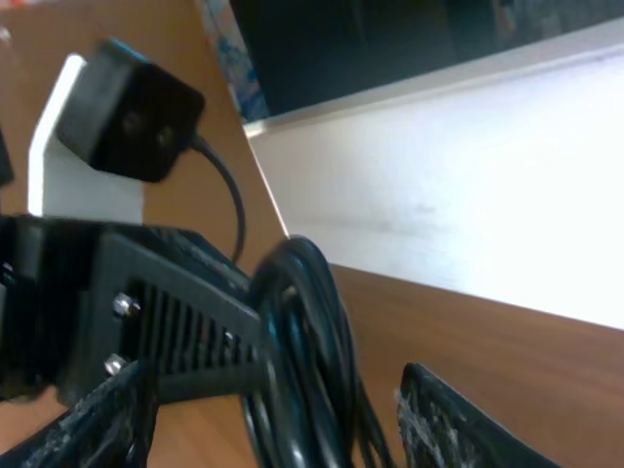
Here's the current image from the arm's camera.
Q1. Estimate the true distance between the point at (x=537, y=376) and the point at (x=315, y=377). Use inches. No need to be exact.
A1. 22 in

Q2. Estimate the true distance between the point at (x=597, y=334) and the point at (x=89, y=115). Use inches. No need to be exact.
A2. 27 in

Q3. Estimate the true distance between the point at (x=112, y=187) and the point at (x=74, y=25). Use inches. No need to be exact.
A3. 34 in

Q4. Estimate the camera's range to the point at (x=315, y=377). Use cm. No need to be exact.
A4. 12 cm

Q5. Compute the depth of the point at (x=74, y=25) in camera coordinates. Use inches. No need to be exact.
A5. 33 in

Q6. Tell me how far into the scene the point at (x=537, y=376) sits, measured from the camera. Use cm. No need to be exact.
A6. 58 cm

